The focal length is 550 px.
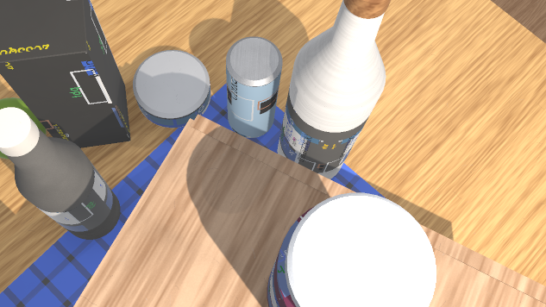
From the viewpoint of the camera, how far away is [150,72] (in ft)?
2.00

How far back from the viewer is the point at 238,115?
0.57 meters

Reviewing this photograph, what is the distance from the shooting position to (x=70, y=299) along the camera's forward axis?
21.81 inches

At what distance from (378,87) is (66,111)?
11.62 inches

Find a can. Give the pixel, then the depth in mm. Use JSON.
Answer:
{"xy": [172, 88], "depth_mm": 605}

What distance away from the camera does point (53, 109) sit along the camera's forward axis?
517 millimetres

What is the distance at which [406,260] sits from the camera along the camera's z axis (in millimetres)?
237

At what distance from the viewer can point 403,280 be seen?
9.22 inches

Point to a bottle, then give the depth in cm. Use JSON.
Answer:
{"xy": [54, 175], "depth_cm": 42.5}

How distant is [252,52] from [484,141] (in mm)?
307

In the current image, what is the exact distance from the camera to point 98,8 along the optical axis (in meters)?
0.68

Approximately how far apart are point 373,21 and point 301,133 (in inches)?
6.20

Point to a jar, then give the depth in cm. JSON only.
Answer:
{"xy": [351, 275], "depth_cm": 23.4}

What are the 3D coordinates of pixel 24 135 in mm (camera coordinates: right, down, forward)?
(-168, -12, 369)

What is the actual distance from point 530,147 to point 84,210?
497 mm

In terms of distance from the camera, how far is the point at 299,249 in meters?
0.24

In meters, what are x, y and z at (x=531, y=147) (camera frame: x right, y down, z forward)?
(0.301, -0.006, 0.648)
